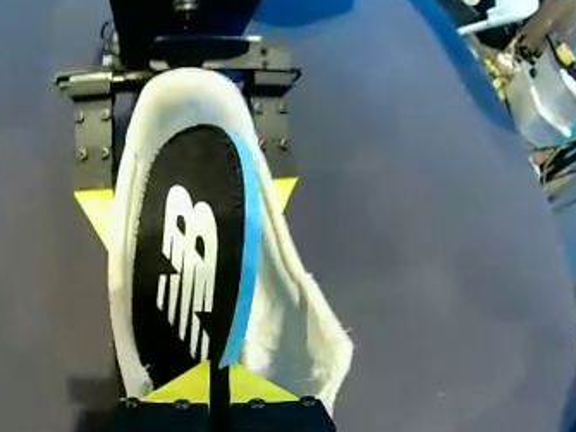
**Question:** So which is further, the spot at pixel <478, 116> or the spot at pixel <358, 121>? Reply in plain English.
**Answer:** Comparing the spot at pixel <478, 116> with the spot at pixel <358, 121>, the object at greater depth is the spot at pixel <478, 116>.

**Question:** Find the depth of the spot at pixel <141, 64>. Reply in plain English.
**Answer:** Looking through the camera, the spot at pixel <141, 64> is about 17.0 centimetres away.

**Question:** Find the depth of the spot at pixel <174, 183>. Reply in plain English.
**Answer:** In camera coordinates, the spot at pixel <174, 183> has a depth of 12.4 centimetres.

